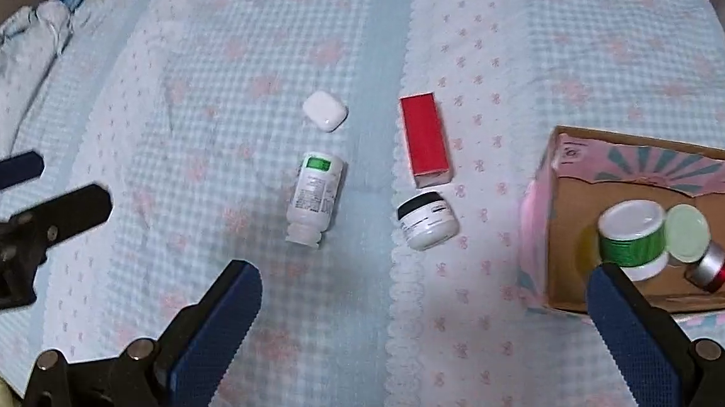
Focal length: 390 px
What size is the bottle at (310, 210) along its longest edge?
Approximately 106 millimeters.
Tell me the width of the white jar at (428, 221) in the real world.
Approximately 55 millimeters.
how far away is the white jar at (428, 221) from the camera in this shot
Approximately 392 millimeters.
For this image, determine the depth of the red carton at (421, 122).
Approximately 453 millimeters.
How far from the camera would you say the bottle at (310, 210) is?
Approximately 414 millimeters.
